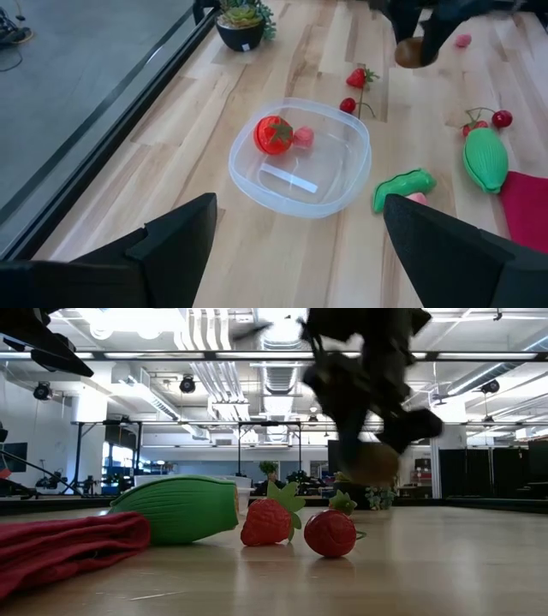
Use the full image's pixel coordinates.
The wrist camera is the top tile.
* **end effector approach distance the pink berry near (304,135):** 28.7 cm
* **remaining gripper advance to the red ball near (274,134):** 26.3 cm
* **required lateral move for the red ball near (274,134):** Left
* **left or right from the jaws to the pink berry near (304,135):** Right
